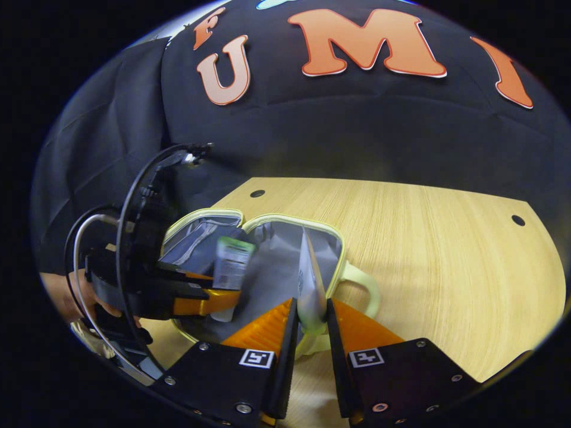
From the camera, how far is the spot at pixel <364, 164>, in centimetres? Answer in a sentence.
The range from the camera to the spot at pixel <364, 164> is 55.2 cm.
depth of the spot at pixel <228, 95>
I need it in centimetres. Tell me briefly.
The depth of the spot at pixel <228, 95> is 52.9 cm.
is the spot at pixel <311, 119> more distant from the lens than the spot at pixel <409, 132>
Yes.
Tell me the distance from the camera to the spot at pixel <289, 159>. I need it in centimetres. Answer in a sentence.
Looking through the camera, the spot at pixel <289, 159> is about 66.2 cm away.
